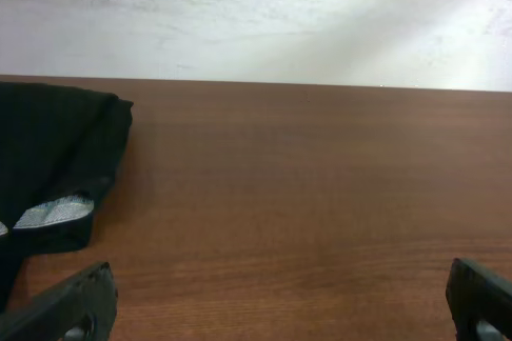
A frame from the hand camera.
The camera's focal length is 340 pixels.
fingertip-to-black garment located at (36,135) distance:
324 millimetres
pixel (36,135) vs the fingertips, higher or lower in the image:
higher
